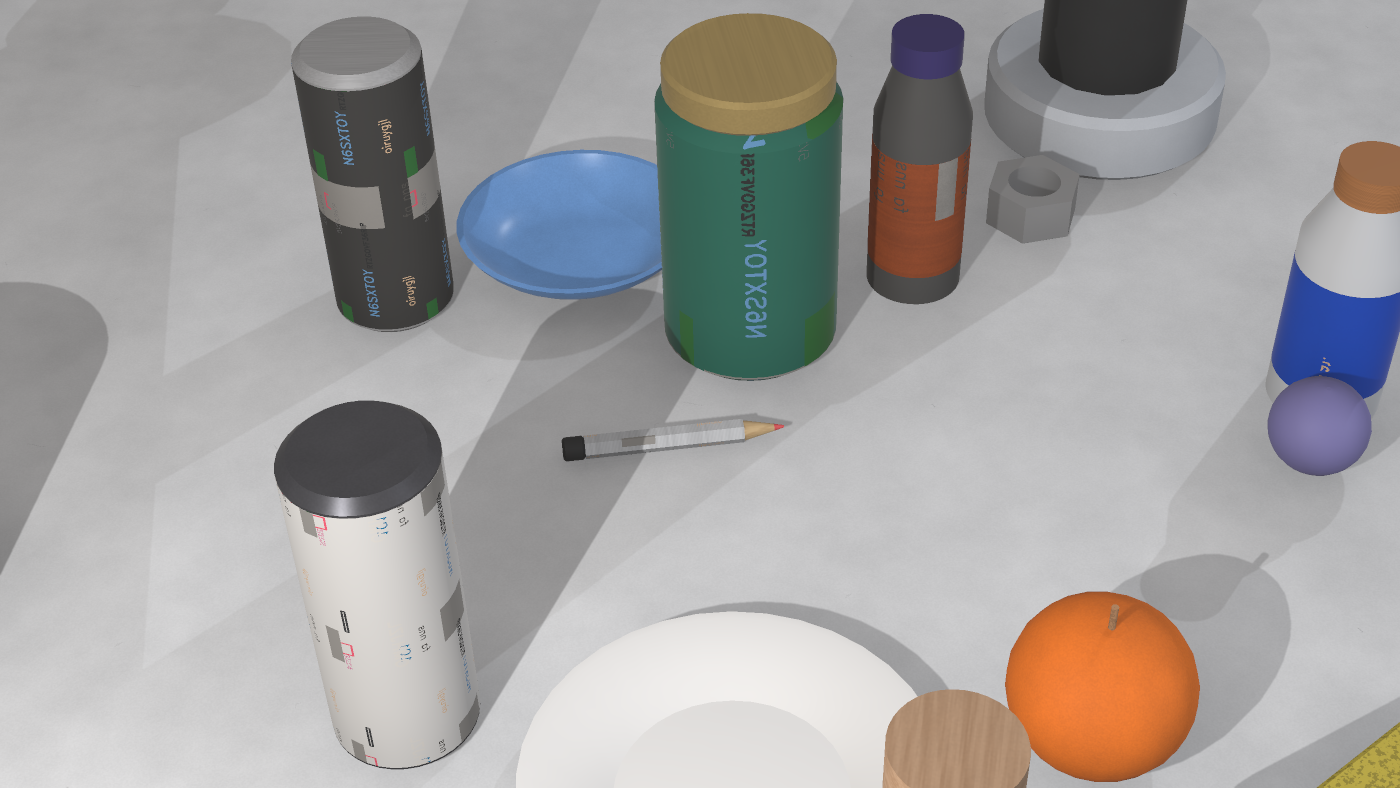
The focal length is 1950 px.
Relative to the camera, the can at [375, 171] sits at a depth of 80.8 cm.
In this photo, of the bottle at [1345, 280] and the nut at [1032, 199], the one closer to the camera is the bottle.
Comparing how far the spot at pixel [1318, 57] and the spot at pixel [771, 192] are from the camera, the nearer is the spot at pixel [771, 192].
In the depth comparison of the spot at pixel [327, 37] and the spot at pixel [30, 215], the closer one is the spot at pixel [327, 37].
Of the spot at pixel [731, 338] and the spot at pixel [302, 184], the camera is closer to the spot at pixel [731, 338].
